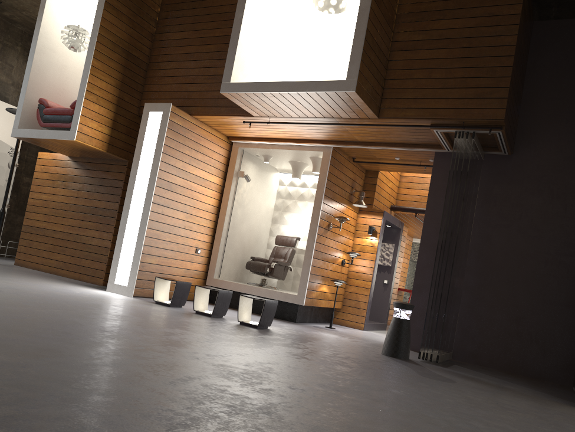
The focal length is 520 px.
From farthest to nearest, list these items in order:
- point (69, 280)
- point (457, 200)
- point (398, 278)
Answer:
point (398, 278) > point (69, 280) > point (457, 200)

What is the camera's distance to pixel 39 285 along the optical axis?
7.20m

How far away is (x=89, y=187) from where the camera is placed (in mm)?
9504

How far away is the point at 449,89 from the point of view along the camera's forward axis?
6.77 metres

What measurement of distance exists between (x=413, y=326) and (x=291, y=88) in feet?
12.8

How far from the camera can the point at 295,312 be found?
8.77 metres

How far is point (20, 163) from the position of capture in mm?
12054

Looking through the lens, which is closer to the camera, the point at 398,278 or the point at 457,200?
the point at 457,200

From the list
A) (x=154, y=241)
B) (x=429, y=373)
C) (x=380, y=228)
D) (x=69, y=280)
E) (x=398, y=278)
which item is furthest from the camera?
(x=398, y=278)

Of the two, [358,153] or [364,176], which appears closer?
[358,153]

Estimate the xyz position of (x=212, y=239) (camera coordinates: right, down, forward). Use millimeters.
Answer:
(-1386, 440, 9570)

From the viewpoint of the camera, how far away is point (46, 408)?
2195 millimetres

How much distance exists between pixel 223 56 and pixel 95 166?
3114 mm

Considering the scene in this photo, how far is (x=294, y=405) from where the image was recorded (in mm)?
3038

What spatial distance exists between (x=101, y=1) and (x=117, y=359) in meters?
6.92

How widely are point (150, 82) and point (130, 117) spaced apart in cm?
73

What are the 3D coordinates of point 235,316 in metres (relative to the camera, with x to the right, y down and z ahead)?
(-0.80, 1.53, 7.88)

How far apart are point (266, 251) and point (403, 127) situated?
15.2 ft

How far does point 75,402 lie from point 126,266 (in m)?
5.96

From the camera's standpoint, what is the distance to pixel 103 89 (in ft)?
28.1

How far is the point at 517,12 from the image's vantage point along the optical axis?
657 centimetres

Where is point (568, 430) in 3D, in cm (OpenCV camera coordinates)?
(208, 159, 381)

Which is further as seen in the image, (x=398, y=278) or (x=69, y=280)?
(x=398, y=278)
